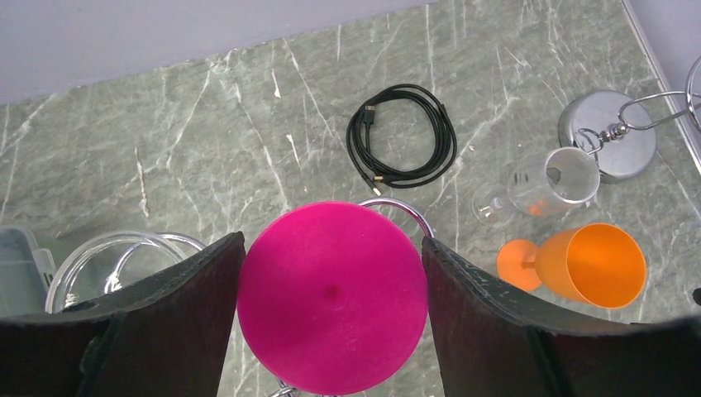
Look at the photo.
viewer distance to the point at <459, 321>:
10.0 cm
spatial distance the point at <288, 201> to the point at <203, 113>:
18.6 cm
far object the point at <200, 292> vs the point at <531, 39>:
the point at <531, 39>
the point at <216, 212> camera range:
50.8 cm
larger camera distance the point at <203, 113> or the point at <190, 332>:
the point at <203, 113>
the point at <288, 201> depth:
51.6 cm
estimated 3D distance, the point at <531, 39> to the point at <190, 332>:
66.9 cm
